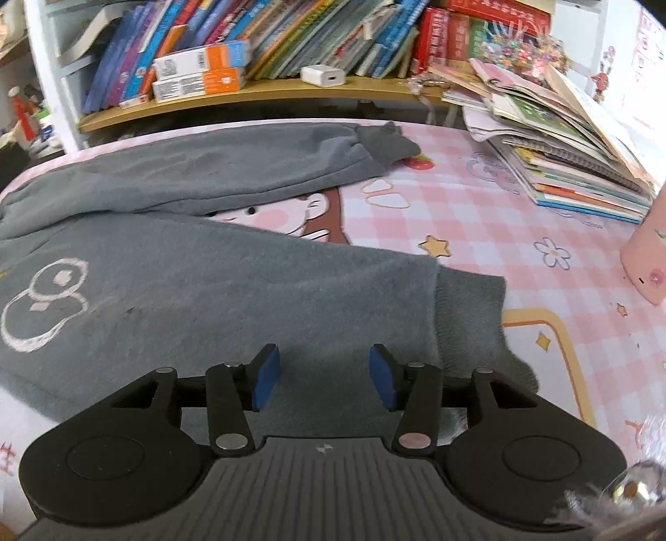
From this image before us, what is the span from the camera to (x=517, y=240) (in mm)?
240

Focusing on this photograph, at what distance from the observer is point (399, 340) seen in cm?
15.8

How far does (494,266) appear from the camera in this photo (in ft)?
0.72

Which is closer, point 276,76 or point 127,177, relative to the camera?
point 127,177

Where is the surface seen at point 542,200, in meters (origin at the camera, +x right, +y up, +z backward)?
(0.242, 0.084, -0.272)

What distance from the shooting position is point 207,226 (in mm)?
238

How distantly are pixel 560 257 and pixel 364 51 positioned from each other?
0.41 m

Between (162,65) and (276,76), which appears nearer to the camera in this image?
(162,65)

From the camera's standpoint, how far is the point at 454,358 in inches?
5.96

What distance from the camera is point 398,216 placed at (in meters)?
0.26

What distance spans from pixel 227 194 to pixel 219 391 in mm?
219

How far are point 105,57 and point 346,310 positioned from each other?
0.62 m

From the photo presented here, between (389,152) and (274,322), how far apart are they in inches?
8.82

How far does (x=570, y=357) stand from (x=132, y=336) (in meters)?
0.30

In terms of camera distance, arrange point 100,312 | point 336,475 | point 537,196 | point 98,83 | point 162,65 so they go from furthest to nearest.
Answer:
point 98,83, point 162,65, point 537,196, point 100,312, point 336,475

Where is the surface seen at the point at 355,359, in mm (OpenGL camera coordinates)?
(17, -41, -152)

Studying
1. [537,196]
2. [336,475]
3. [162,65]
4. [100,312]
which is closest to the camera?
[336,475]

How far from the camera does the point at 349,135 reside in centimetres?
32.7

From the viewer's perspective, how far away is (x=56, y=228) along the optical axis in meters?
0.24

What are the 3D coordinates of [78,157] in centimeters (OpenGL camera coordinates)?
(-42.7, 21.1, -39.2)

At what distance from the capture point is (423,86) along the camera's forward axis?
0.39 m

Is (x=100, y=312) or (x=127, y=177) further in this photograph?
(x=127, y=177)

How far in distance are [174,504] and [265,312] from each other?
0.496 ft
